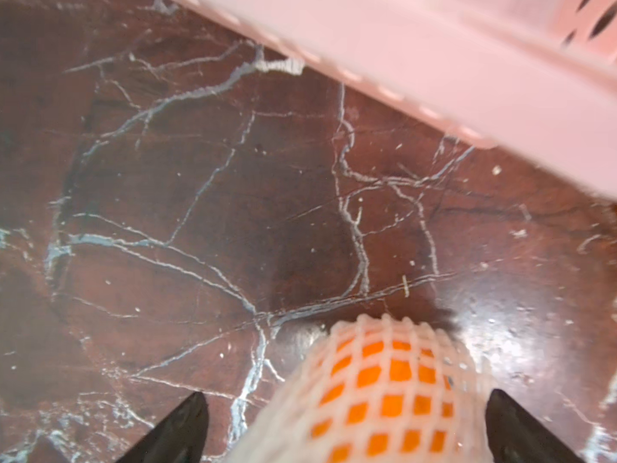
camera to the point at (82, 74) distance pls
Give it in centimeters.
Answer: 14.0 centimeters.
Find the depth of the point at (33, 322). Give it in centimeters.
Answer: 16.2 centimeters.
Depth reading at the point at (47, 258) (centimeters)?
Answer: 15.6 centimeters.
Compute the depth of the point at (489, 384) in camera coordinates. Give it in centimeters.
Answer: 11.9 centimeters.
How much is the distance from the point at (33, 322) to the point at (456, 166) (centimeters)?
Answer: 21.4 centimeters.
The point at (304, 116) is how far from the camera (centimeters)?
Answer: 12.3 centimeters.
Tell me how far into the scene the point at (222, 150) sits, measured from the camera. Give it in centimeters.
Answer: 13.2 centimeters.
